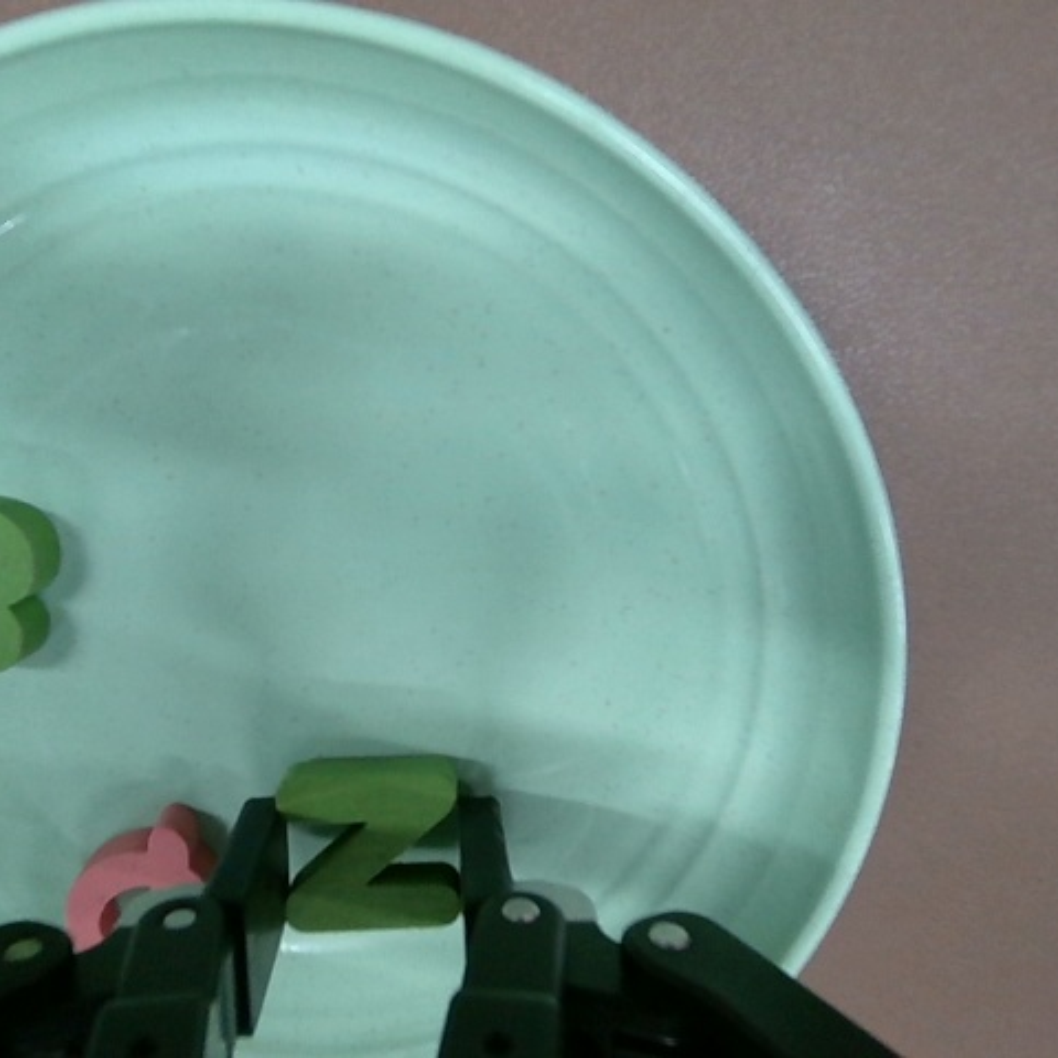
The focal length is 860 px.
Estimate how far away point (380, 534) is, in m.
0.146
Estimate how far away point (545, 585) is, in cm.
14.7
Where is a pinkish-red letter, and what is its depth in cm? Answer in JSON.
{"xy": [137, 873], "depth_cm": 16.0}
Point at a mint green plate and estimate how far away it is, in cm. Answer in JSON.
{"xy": [686, 309], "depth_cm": 12.2}
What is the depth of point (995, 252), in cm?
13.2
